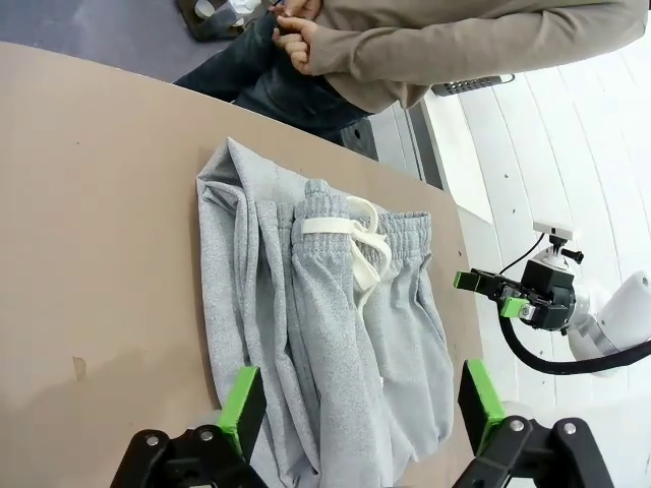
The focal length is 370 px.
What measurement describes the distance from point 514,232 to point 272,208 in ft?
5.50

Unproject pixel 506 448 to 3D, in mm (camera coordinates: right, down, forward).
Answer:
(48, 53, 79)

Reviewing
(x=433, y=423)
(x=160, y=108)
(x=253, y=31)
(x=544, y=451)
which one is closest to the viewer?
(x=544, y=451)

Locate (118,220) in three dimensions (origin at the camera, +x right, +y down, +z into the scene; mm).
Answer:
(-117, -16, 188)

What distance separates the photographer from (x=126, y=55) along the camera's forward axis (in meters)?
1.11

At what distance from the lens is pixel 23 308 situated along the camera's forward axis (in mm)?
133

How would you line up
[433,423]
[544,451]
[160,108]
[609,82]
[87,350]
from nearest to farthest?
[544,451] < [87,350] < [160,108] < [433,423] < [609,82]

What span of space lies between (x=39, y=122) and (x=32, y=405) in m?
0.15

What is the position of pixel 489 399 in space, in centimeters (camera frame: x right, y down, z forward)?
(5.2, 4.7, 10.0)

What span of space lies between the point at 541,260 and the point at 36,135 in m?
0.55

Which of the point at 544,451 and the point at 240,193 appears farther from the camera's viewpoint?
the point at 240,193

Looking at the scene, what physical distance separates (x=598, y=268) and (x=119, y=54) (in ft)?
7.38

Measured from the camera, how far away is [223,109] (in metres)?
0.27

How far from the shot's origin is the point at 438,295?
0.58 metres

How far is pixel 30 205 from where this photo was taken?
0.14m

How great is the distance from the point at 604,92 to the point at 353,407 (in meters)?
1.96

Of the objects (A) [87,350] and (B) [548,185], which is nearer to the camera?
(A) [87,350]

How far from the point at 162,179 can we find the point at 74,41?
1.24 metres

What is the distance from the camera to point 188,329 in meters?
0.21

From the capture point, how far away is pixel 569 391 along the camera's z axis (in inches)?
54.93

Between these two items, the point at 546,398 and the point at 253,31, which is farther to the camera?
the point at 546,398

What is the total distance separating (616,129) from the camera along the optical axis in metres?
1.31

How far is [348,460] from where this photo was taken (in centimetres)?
20.8
